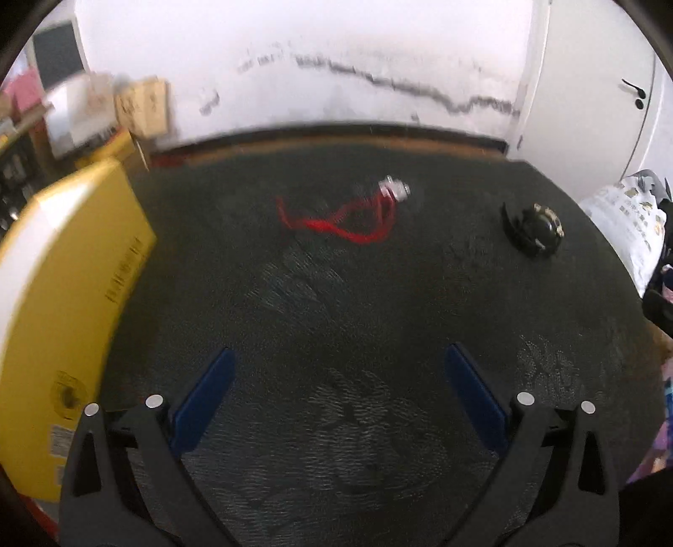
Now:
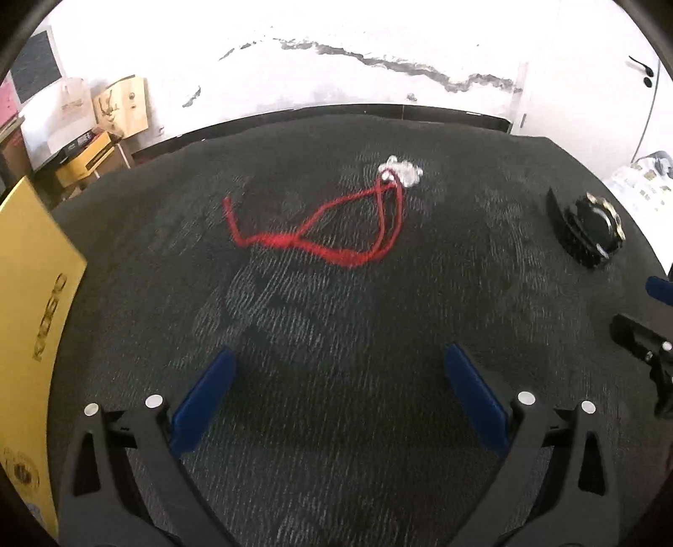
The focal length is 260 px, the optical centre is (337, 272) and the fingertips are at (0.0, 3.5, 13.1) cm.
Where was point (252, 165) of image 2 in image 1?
[274, 175]
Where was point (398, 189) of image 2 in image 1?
[392, 202]
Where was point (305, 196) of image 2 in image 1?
[329, 202]
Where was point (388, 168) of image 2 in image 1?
[385, 185]
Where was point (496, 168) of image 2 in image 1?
[468, 186]
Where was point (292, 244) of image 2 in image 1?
[326, 226]
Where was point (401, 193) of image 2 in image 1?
[394, 206]
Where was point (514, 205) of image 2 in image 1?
[475, 214]
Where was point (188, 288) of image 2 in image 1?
[235, 268]
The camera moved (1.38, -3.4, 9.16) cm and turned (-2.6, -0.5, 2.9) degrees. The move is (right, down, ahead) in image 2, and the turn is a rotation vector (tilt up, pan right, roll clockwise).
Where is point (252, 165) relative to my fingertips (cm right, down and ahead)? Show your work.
Match in image 1: (274, 175)
Lens distortion: too large to triangulate
Depth by eye ≈ 21.3 cm
Right of the camera ≈ -7.7 cm
Down from the camera ≈ -9.7 cm
Offset = (right, down, depth) - fingertips = (-7.7, -9.7, 21.3) - (0.0, 3.5, 13.1) = (-7.7, -13.2, 8.2) cm
Between the fingers? no
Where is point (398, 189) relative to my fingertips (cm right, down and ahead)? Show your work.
Match in image 1: (392, 202)
Lens distortion: small
With the camera's turn undone = (392, 202) rotated by (2.6, 0.5, -2.9) degrees = (391, 186)
Parallax in x = 391 - 398 = -7 px, too small to triangulate
Depth by eye ≈ 18.7 cm
Right of the camera ≈ 4.7 cm
Down from the camera ≈ -6.4 cm
Offset = (right, down, depth) - fingertips = (4.7, -6.4, 18.7) - (0.0, 3.5, 13.1) = (4.7, -9.9, 5.6) cm
Between the fingers? no
